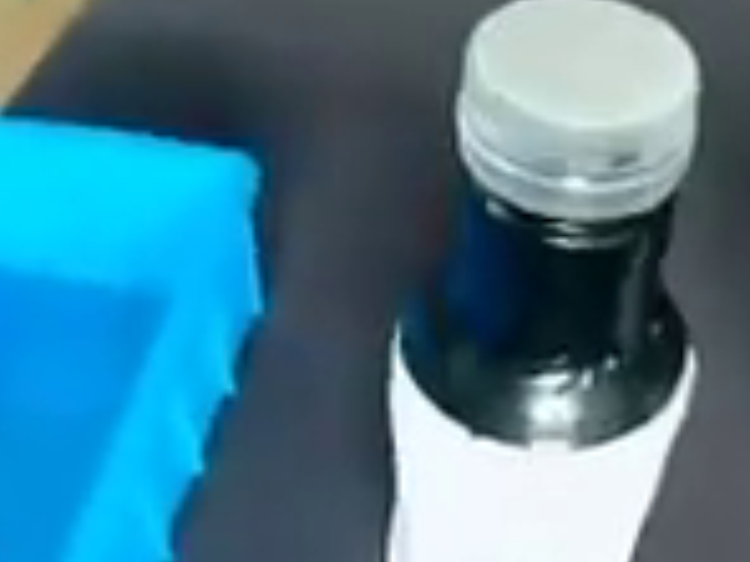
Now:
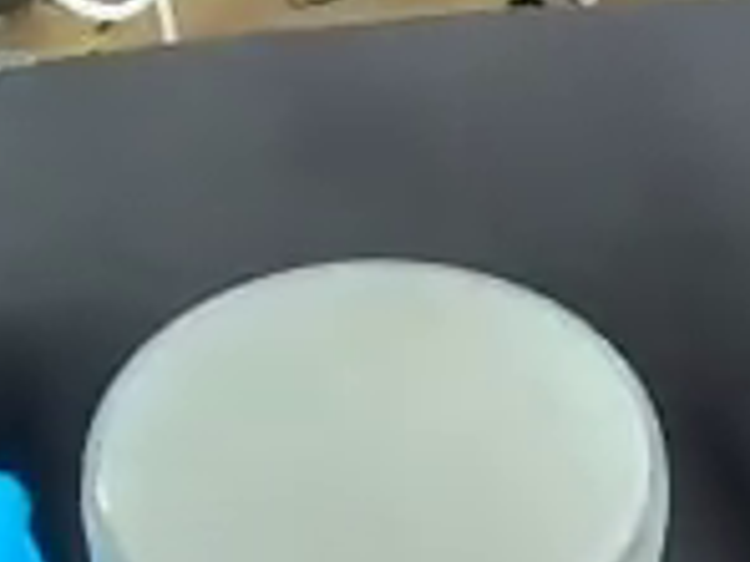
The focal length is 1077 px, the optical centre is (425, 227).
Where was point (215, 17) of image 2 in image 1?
out of view
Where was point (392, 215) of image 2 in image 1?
hidden
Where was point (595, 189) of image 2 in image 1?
out of view
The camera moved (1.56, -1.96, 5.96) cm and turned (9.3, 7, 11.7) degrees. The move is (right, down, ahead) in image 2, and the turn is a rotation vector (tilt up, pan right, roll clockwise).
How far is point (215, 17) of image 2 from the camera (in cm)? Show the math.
Match in image 1: out of view, so can't triangulate
Estimated depth ≈ 264.1 cm
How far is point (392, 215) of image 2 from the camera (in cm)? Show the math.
Match in image 1: hidden, so can't triangulate
Estimated depth ≈ 49.1 cm
